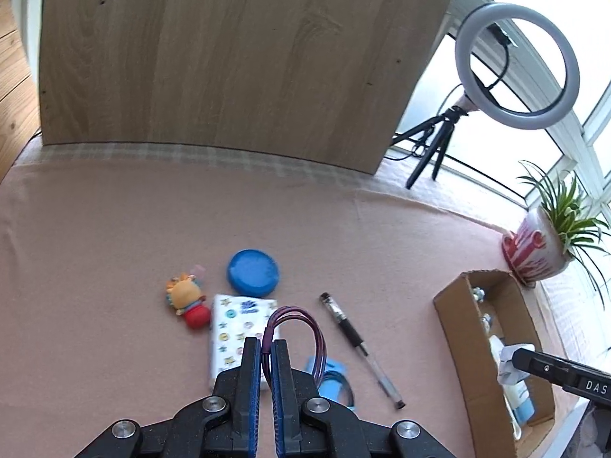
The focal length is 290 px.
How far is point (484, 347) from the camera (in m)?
0.257
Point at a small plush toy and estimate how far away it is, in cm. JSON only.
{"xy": [188, 302], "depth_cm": 24.2}
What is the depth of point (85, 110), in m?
0.305
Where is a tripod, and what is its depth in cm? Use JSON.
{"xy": [446, 130], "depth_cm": 42.7}
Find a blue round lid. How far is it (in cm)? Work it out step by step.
Location: (253, 272)
Opposite edges: (227, 270), (279, 276)
Span in pixels = √((279 − 227)² + (276 − 270)²) = 52 px
Actual span ≈ 5.1 cm
Depth = focal length × actual span ÷ span in pixels = 290 × 5.1 ÷ 52 = 28.4 cm
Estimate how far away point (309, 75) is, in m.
0.336
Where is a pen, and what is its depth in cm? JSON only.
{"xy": [361, 348], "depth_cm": 27.5}
